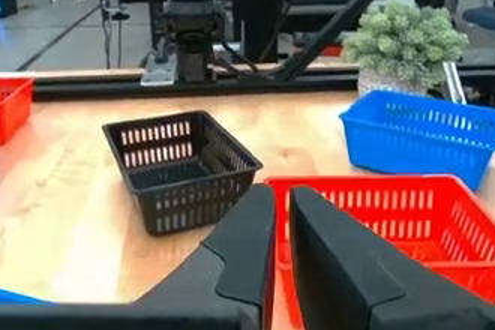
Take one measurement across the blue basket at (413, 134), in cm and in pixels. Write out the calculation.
Real span ≈ 13.8 cm
Opposite edges: (344, 123), (494, 151)
Span in pixels = sqrt((494 - 344)^2 + (151 - 123)^2) = 153 px
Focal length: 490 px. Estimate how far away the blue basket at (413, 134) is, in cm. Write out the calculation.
Distance from the camera = focal length * real span / span in pixels = 490 * 13.8 / 153 = 44.2 cm
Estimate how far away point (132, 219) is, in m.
0.434
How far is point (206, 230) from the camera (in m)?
0.414
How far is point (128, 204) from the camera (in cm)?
45.6
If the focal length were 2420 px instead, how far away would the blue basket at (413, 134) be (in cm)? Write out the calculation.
Distance from the camera = focal length * real span / span in pixels = 2420 * 13.8 / 153 = 218.3 cm
